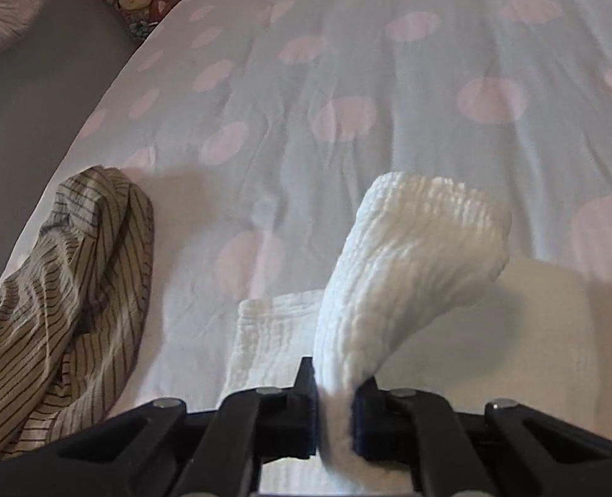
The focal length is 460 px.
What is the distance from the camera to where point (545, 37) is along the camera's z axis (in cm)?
43.0

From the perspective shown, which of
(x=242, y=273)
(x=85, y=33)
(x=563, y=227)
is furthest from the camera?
(x=85, y=33)

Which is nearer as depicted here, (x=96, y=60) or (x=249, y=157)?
(x=249, y=157)

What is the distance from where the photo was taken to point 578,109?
1.173ft

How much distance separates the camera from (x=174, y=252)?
18.81 inches

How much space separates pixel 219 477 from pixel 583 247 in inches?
12.23

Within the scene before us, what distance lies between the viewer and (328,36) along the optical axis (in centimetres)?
60.2

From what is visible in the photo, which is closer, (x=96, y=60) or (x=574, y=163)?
(x=574, y=163)

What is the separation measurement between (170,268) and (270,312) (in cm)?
14.5

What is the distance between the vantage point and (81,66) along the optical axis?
64.82 inches

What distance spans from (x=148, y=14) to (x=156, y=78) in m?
1.286

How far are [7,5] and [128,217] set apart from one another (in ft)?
4.369

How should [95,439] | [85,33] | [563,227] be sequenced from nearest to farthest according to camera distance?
[95,439], [563,227], [85,33]

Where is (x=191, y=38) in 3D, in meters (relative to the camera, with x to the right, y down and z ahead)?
(-0.234, -0.419, 0.847)

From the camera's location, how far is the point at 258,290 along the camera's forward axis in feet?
1.307

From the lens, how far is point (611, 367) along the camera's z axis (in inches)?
9.32

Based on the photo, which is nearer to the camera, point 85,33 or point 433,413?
point 433,413

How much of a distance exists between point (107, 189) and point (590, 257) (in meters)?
0.485

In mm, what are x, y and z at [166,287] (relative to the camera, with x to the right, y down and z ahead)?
(-140, 38, 453)

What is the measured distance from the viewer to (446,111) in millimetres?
423

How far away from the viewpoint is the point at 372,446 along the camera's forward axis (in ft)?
0.302

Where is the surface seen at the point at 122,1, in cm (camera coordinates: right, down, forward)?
(-80.8, -106.5, 170.4)

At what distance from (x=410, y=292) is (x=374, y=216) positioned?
0.030 m
